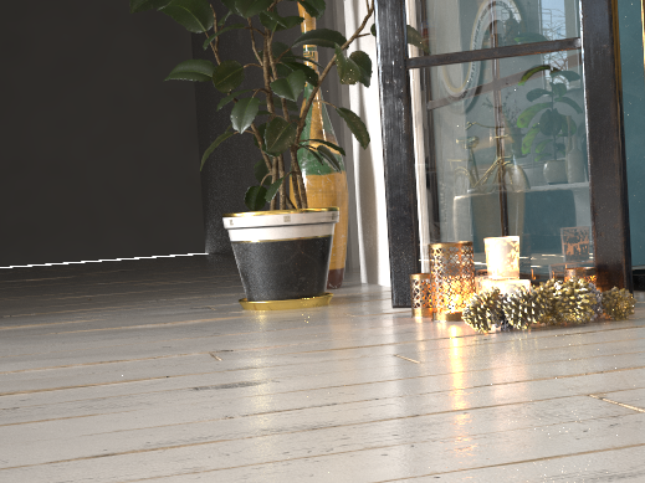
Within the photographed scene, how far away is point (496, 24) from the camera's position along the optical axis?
277 cm

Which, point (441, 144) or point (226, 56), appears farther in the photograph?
point (226, 56)

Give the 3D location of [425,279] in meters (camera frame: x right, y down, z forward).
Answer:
(0.27, 0.10, 2.91)

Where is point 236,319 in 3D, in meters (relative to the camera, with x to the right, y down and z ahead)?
(-0.24, 0.22, 3.08)

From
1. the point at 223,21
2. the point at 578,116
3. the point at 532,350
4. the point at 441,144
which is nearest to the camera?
the point at 532,350

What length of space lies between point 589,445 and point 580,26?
5.49ft

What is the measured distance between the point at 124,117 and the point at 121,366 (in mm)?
7659

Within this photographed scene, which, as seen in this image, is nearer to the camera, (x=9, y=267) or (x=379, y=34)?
(x=379, y=34)

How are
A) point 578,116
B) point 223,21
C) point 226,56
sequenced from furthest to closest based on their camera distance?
point 226,56, point 223,21, point 578,116

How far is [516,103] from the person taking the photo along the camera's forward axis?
109 inches

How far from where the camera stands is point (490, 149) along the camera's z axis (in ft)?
9.18

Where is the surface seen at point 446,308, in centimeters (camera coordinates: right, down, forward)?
(31, 17, 273)

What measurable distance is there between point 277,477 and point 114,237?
863cm

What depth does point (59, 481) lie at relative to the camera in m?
1.23

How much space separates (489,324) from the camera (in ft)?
7.54

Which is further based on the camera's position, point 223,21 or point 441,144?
point 223,21

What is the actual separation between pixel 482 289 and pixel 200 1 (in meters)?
1.33

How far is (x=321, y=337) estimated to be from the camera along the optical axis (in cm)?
248

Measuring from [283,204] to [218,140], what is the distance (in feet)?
0.94

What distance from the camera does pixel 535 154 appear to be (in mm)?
2738

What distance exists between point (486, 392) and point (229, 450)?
434mm

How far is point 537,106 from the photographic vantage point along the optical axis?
2.73 meters

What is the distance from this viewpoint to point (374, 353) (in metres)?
2.14
